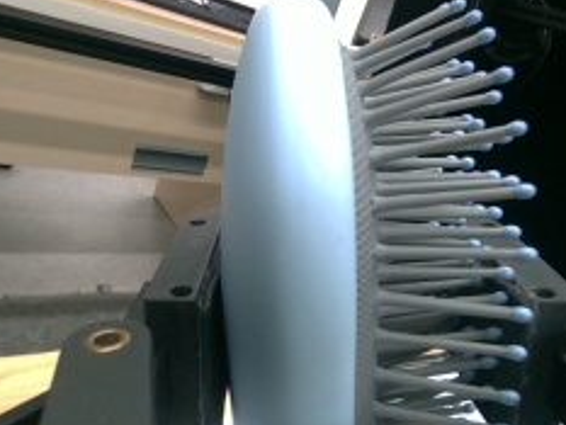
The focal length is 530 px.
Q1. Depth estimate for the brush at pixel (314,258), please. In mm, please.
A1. 71 millimetres.

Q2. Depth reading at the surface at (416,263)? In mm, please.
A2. 88 millimetres.

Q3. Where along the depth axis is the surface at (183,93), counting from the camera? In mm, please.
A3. 1334 millimetres.

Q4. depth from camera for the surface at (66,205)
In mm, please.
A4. 1786 millimetres.

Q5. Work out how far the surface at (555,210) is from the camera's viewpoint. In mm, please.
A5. 1211 millimetres.

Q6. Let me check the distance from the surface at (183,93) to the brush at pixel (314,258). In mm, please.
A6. 1324 millimetres.

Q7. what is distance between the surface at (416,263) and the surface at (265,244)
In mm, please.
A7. 28 millimetres.

